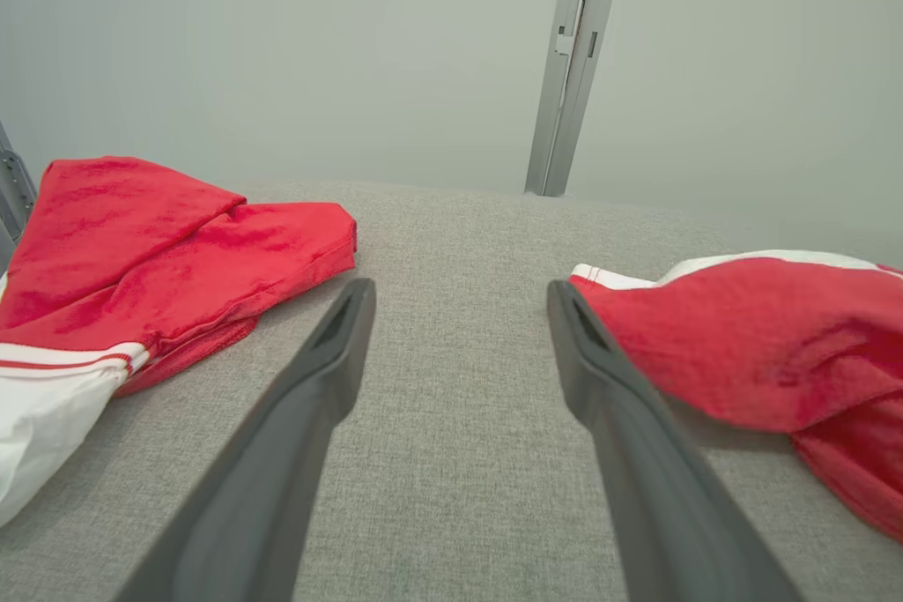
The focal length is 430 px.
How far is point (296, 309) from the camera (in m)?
0.27
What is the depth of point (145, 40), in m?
0.66
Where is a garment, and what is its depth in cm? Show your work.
Location: (813, 345)
Edge pixels: (783, 432), (885, 267)
Apparent span = √((885 − 783)² + (432 − 267)²) = 194 px
Physical span ≈ 9.0 cm
Depth = focal length × physical span / apparent span = 430 × 9.0 / 194 = 19.9 cm
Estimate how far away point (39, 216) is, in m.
0.24
